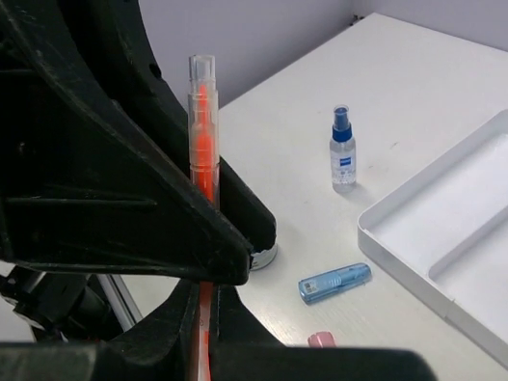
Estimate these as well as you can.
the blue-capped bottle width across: 3.0 centimeters.
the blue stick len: 8.6 centimeters.
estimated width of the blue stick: 2.6 centimeters.
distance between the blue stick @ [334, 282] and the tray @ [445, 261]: 12.0 centimeters.
